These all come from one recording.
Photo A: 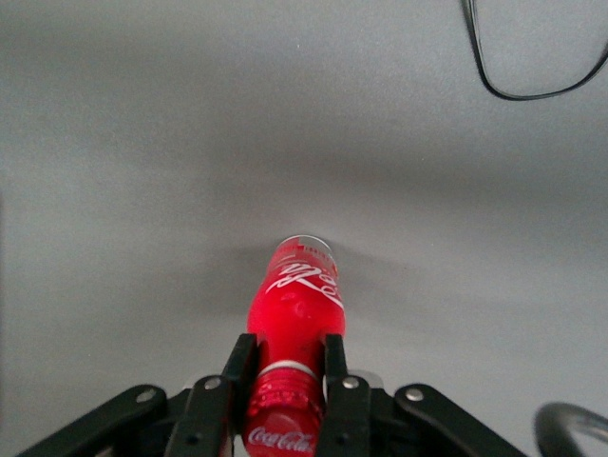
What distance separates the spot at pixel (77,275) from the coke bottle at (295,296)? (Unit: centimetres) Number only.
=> 23.1
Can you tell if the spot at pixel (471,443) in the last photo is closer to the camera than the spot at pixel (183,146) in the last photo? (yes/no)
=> yes
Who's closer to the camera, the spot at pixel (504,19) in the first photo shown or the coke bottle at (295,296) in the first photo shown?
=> coke bottle at (295,296) in the first photo shown
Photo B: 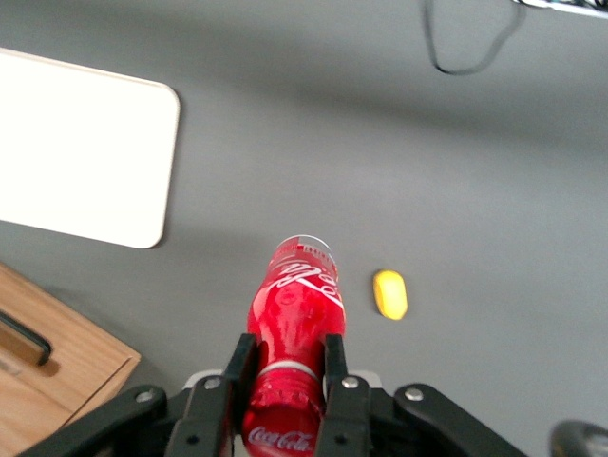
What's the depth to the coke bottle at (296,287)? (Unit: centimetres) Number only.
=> 18.2
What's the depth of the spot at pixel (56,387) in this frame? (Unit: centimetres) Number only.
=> 50.8
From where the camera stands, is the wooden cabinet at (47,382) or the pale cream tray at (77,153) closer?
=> wooden cabinet
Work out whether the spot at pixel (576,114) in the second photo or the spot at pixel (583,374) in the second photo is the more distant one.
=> spot at pixel (583,374) in the second photo
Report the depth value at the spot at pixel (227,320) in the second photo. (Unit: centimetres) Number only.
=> 64.4
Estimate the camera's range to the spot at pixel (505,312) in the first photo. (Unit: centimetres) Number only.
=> 30.5
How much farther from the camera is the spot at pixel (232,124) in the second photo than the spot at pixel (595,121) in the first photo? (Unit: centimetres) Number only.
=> 30.3
